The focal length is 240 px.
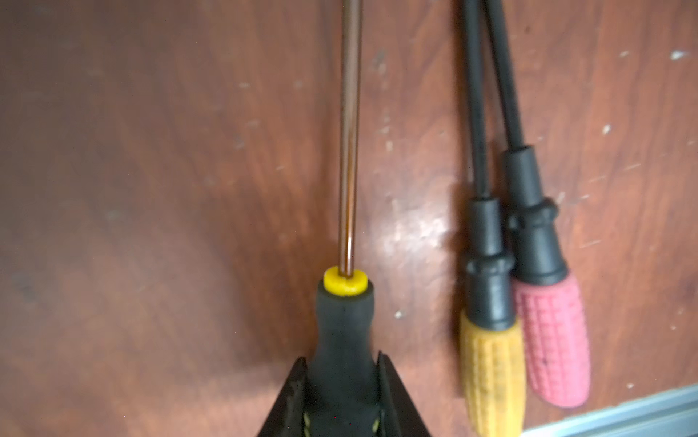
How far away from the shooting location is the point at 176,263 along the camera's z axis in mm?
83

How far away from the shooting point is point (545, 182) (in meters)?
0.087

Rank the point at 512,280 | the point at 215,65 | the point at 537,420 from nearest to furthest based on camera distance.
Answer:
the point at 215,65 → the point at 512,280 → the point at 537,420

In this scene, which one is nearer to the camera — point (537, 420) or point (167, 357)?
point (167, 357)

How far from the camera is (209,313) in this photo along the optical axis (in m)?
0.089

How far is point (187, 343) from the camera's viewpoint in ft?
0.303

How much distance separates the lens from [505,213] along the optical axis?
0.276 feet

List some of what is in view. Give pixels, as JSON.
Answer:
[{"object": "screwdriver", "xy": [342, 325]}]

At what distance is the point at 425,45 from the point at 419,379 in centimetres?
12.1

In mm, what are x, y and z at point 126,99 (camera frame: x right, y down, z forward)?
(-60, -32, 67)

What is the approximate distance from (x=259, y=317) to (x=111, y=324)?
5.1cm

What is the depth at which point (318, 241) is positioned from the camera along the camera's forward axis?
3.35 inches

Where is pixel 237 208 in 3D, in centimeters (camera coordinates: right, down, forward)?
(-3.5, -0.4, 7.9)

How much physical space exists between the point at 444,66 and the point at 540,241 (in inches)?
2.34

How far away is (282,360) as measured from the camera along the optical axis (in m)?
0.099

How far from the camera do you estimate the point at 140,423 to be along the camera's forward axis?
0.101m

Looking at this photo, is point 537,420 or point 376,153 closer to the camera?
point 376,153

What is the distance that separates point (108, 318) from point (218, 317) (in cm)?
3.7
